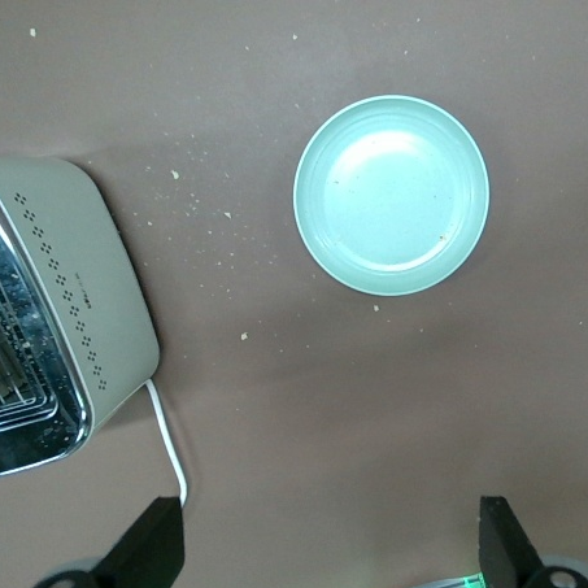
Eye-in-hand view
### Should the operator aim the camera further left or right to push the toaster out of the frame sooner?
right

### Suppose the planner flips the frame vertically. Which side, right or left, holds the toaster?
left

